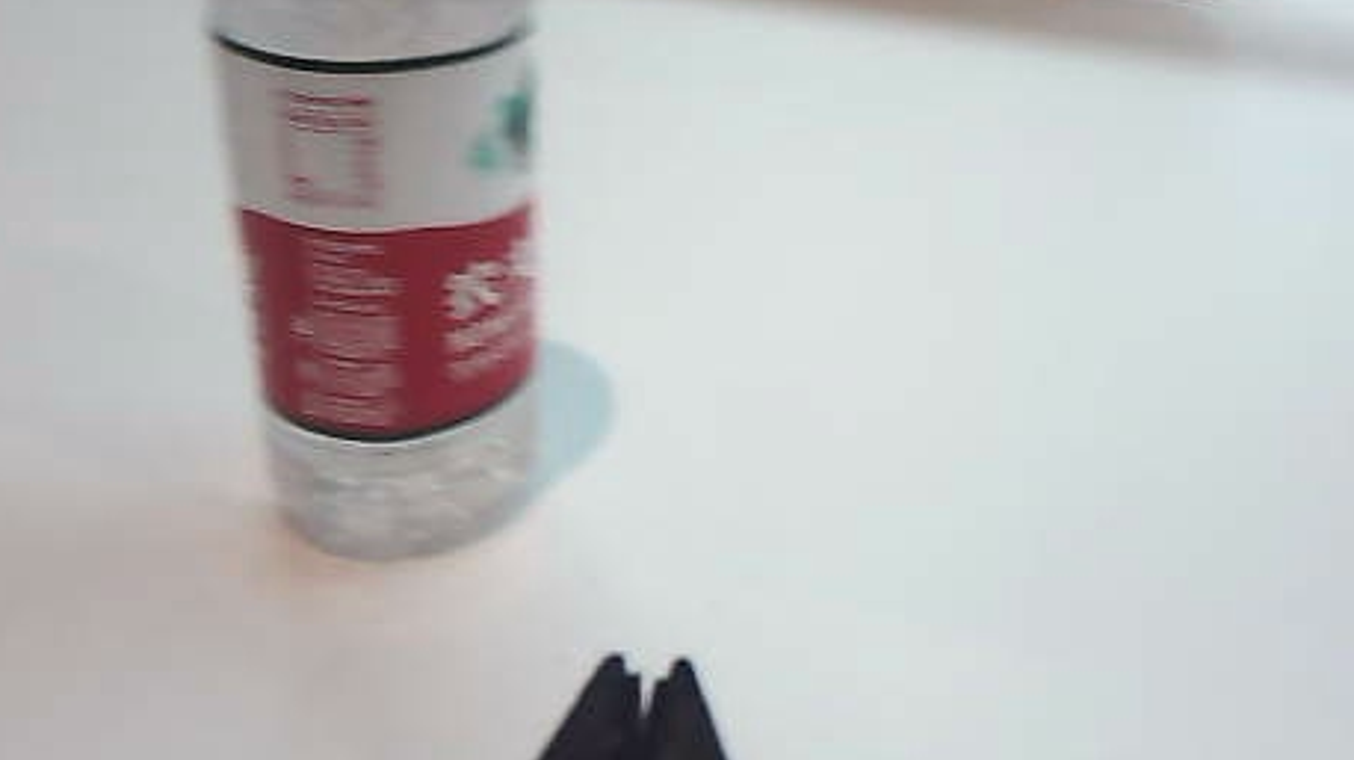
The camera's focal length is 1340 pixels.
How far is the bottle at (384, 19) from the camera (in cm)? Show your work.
Physical size ≈ 6.3 cm
Edges: (210, 31), (534, 10)
Size in the image = √((534 - 210)² + (31 - 10)²) = 325 px
Depth = focal length · physical size / size in the image = 1340 · 6.3 / 325 = 26.0 cm
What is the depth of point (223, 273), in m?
0.416
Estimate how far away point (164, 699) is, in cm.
27.8
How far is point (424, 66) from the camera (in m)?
0.262
